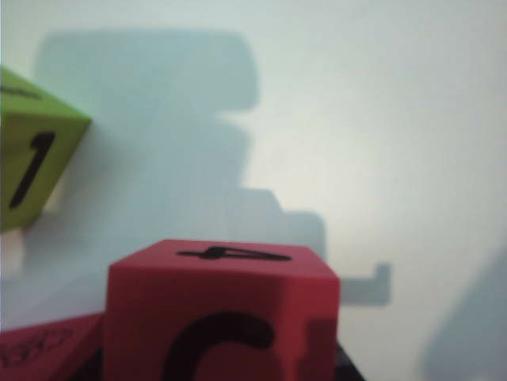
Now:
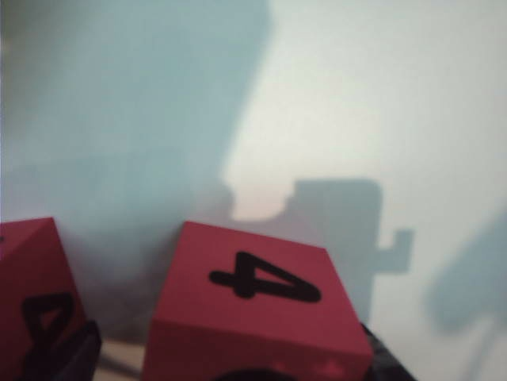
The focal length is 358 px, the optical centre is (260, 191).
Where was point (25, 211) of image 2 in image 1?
[84, 309]
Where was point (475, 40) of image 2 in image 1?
[415, 156]
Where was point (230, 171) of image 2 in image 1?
hidden
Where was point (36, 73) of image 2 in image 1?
[97, 207]
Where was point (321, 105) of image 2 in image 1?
[305, 211]
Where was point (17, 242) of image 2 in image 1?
[81, 336]
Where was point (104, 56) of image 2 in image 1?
[145, 192]
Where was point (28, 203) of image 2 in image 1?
[87, 303]
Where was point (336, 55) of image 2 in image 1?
[311, 176]
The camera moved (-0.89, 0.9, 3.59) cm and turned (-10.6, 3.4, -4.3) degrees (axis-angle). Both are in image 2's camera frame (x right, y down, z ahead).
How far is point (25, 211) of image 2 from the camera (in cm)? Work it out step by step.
In image 1: (84, 309)
Lens distortion: small
With the camera's turn undone = (84, 309) rotated by (10.6, -3.4, 4.3) degrees = (58, 228)
Shift in x = 58 - 25 = 33 px
Pixels from centre = 58 - 260 = -202 px
Depth = (focal length · move right - pixels from centre · move ahead) / shift = (358 · (-0.89) - (-202) · 3.59) / 33 = (-318.62 - (-725.18)) / 33 = 406.56 / 33 = 12.3 cm
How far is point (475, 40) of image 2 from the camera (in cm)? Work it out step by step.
In image 1: (415, 156)
Lens distortion: small
With the camera's turn undone = (415, 156) rotated by (10.6, -3.4, 4.3) degrees = (400, 100)
Shift in x = 400 - 475 = -75 px
Pixels from centre = 400 - 260 = 140 px
Depth = (focal length · move right - pixels from centre · move ahead) / shift = (358 · (-0.89) - 140 · 3.59) / (-75) = (-318.62 - 502.6) / (-75) = -821.22 / (-75) = 10.9 cm
